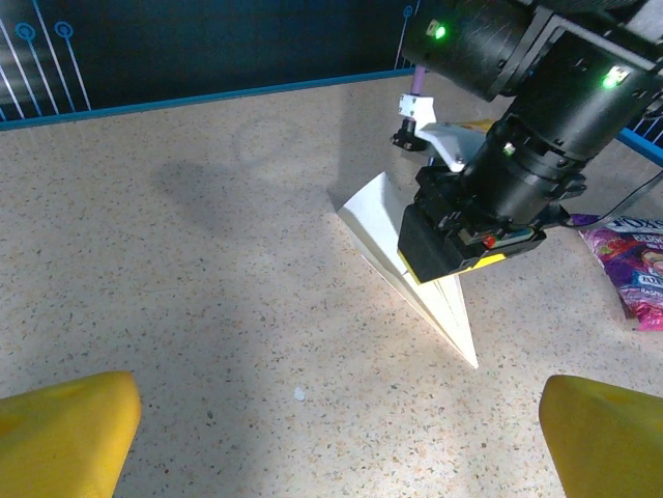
### Where along the depth axis is the pink printed wrapper at <632, 261>, counting from the camera?
Around 40.3 cm

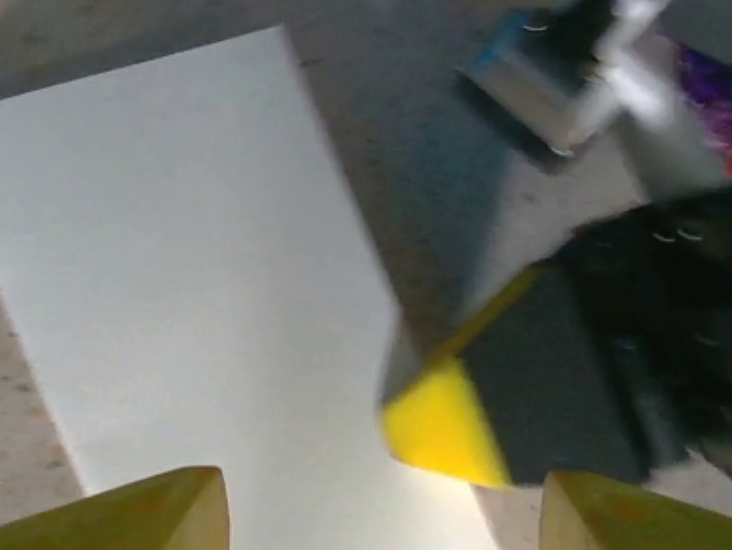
### Where along the depth axis is pixel <640, 89>, counting from the camera?
Around 18.4 cm

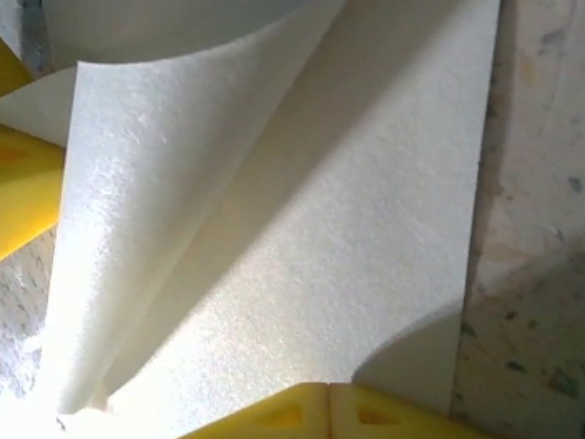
### Where along the depth axis is the paper at <286, 253>, counting from the camera?
Around 9.3 cm

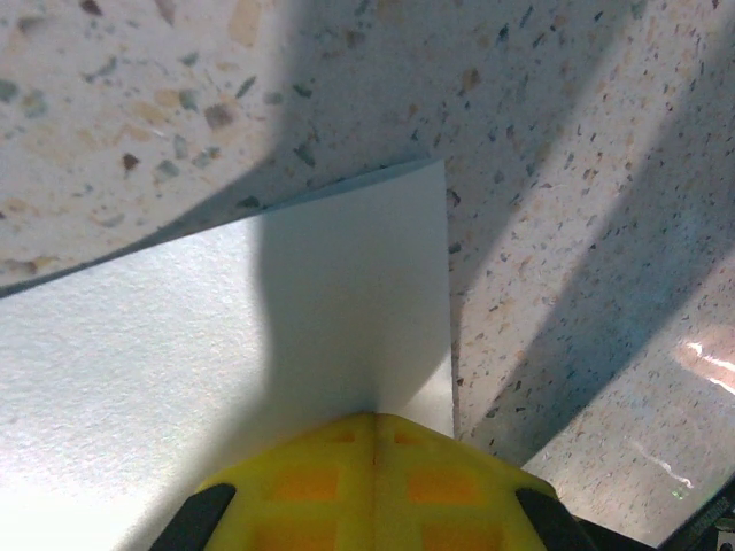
### Where along the depth axis is the table at <574, 172>, counting from the camera?
Around 9.5 cm

